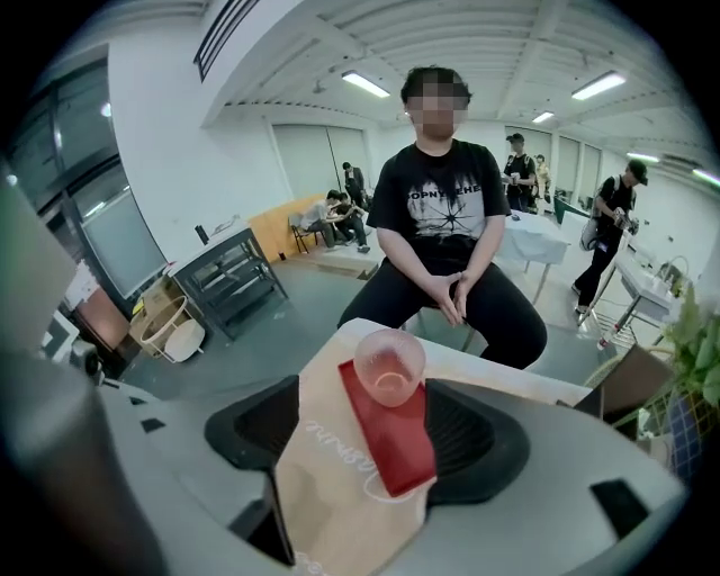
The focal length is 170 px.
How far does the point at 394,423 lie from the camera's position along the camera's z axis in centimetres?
19.1

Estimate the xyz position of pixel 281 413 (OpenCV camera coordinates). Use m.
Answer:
(-0.038, 0.059, 0.068)

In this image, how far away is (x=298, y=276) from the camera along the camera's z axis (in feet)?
6.53

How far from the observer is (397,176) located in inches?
20.41

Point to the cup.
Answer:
(390, 367)

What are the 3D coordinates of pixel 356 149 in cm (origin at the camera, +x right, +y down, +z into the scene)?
(-12.2, -384.2, 375.3)

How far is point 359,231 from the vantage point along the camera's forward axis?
9.474ft

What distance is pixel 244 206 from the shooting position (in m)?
2.16

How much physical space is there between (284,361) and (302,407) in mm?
970

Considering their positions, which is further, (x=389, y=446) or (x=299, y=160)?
(x=299, y=160)

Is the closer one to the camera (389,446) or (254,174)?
(389,446)

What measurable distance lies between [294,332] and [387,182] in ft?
3.83

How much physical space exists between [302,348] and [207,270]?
4.276 feet

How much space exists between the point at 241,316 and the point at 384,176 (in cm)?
176.5

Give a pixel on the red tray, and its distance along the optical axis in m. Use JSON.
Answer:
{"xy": [399, 449], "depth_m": 0.163}

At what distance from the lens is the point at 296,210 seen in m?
2.77

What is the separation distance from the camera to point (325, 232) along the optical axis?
104.68 inches

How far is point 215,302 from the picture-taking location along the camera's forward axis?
141.9 centimetres
